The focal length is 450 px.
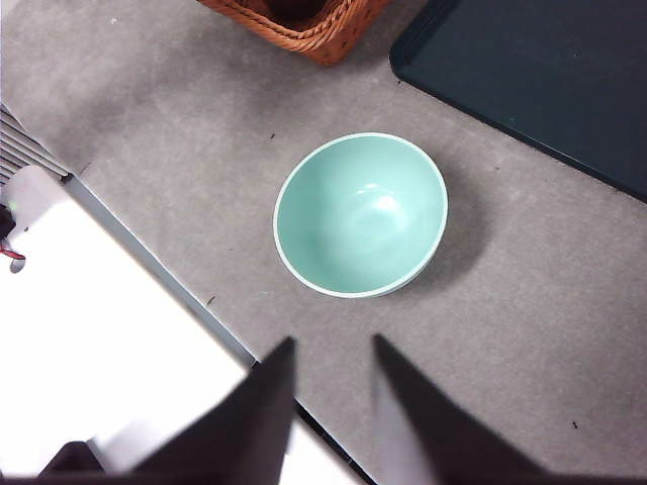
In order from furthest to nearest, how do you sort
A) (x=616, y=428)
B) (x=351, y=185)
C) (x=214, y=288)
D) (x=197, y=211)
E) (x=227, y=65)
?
(x=227, y=65) → (x=197, y=211) → (x=214, y=288) → (x=351, y=185) → (x=616, y=428)

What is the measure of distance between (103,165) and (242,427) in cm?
46.3

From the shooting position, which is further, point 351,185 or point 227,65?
point 227,65

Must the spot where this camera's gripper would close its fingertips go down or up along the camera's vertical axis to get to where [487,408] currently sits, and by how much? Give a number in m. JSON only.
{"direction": "down", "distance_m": 0.077}

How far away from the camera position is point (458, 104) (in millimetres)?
364

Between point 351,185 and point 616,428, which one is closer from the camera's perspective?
point 616,428

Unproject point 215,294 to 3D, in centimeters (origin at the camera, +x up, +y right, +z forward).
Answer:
(-4.4, -9.6, 37.8)

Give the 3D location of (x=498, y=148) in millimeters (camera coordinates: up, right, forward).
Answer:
(71, 128, 349)

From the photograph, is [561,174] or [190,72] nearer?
[561,174]

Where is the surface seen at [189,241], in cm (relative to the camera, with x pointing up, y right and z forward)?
(-0.1, -12.6, 40.5)

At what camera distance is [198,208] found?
1.361 ft

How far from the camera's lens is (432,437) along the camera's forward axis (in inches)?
2.94

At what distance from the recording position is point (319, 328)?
342 millimetres

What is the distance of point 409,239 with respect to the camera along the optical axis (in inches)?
13.37

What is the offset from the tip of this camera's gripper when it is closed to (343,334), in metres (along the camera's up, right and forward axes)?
(-0.040, 0.008, 0.212)

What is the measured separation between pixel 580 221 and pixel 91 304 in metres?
0.405

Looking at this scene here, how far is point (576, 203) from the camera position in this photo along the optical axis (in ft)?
1.043

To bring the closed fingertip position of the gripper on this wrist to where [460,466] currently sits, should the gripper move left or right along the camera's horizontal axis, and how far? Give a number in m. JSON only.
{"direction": "right", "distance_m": 0.018}

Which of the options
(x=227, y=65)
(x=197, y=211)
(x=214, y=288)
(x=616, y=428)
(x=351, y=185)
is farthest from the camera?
(x=227, y=65)

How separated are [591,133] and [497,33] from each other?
12.0cm

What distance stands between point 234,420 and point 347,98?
0.366 metres

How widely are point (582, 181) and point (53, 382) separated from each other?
1.489ft

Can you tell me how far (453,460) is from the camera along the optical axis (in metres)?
0.069

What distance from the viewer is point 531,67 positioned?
0.361m

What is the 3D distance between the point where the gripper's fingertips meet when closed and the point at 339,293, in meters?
0.155

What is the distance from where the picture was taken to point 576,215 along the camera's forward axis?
31.5 cm

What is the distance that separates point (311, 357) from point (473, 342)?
0.115 meters
